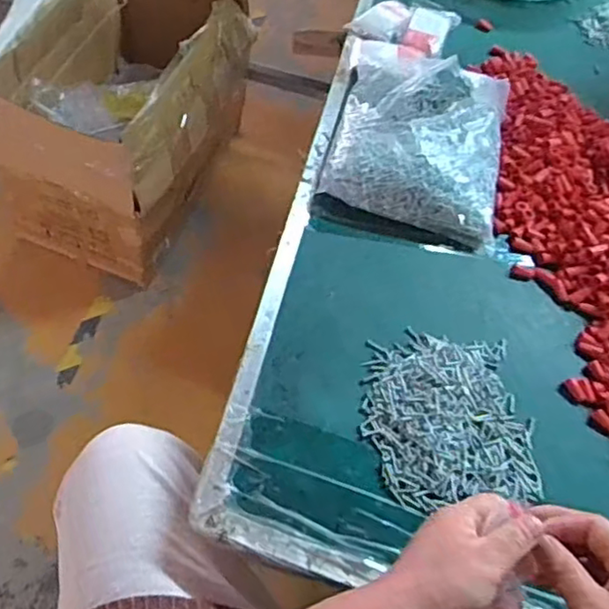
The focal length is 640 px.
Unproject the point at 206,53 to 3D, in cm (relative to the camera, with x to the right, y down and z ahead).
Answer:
(-21.7, -55.7, 132.4)

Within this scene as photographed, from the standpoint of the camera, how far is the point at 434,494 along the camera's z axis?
2.031 feet

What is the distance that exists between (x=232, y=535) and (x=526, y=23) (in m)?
0.90

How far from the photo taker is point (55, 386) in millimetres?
1370

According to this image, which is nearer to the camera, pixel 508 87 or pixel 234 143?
pixel 508 87

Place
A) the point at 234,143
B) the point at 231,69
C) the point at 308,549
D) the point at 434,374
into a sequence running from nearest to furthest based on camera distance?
the point at 308,549 → the point at 434,374 → the point at 231,69 → the point at 234,143

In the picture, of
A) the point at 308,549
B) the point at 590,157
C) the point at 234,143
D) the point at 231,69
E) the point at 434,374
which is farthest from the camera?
the point at 234,143

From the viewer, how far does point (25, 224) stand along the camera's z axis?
1.43 metres

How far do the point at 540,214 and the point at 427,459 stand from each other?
0.34 meters

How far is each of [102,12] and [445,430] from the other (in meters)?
1.43

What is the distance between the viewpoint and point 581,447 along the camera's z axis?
67.4 centimetres

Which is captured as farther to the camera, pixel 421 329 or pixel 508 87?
pixel 508 87

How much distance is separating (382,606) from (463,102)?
572mm

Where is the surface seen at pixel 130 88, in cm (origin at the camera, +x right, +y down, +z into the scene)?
(-42.4, -52.8, 144.5)

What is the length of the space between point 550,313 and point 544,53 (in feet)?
1.67

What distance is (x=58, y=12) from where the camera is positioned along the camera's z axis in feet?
4.34

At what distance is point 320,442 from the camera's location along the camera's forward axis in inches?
24.88

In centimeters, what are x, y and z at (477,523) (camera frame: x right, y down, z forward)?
(11.6, 14.9, 50.4)

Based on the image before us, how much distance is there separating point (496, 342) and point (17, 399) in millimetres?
1053

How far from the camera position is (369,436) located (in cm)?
63.6

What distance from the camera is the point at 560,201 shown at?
0.80m

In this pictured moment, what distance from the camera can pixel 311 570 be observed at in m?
0.58

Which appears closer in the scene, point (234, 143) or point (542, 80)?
point (542, 80)
